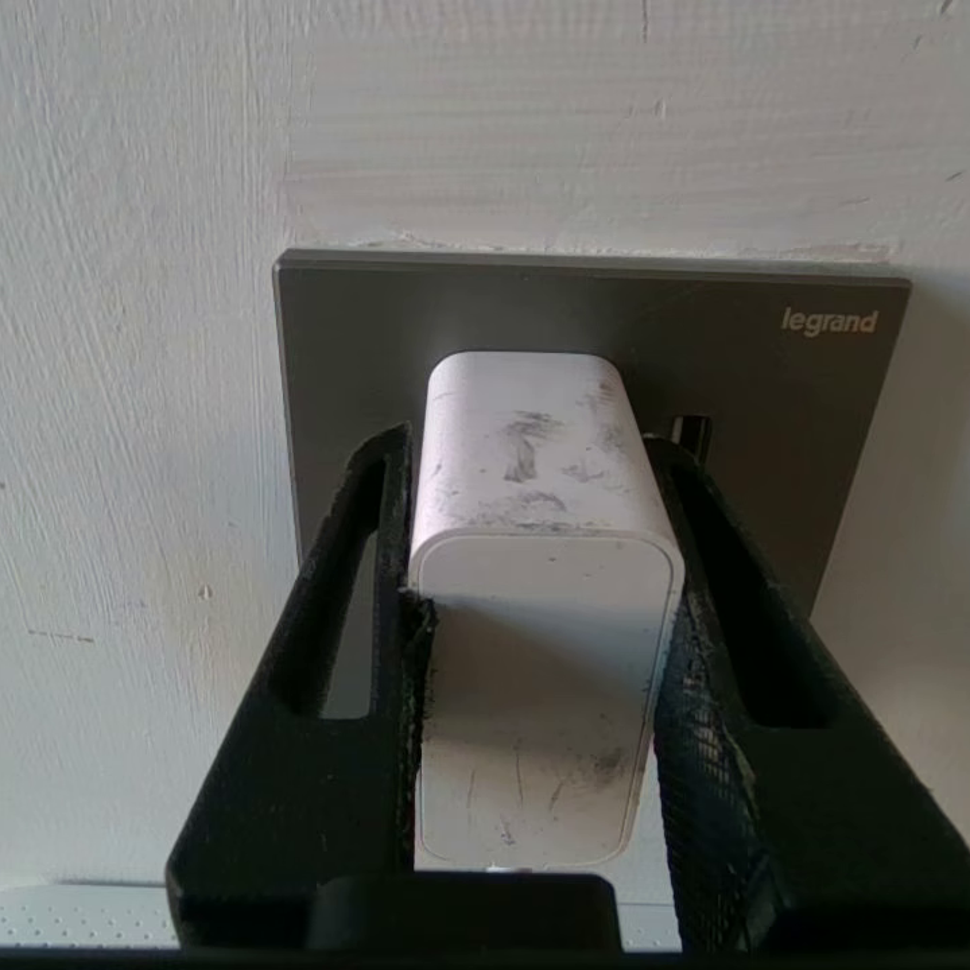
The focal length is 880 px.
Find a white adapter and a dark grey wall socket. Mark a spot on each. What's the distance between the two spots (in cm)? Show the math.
White adapter: pixel (544, 550), depth ≈ 9.5 cm
Dark grey wall socket: pixel (748, 348), depth ≈ 12.5 cm
Offset across the image ≈ 4.2 cm
Depth offset = 12.5 - 9.5 = 3.0 cm
Total distance = √(offset across the image² + depth offset²) = √(4.2² + 3.0²) = 5.2 cm
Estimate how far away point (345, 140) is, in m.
0.121
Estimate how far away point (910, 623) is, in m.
0.158
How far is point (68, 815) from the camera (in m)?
0.195
